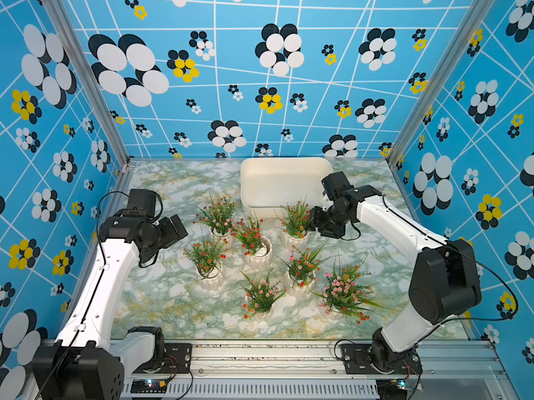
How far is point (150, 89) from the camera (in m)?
1.00
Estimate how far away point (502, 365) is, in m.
0.74
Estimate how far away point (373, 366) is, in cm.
73.0
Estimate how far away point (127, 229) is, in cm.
52.7
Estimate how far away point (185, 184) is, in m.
1.15
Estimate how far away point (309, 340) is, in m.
0.80
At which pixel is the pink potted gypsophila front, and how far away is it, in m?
(261, 294), 0.737 m
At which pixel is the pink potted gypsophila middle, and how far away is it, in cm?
(300, 277), 78.8 cm
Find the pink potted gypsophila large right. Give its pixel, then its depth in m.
(346, 292), 0.717 m
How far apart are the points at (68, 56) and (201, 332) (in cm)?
93.4
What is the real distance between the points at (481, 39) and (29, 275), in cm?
140.7
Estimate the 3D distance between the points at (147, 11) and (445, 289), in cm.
98.0
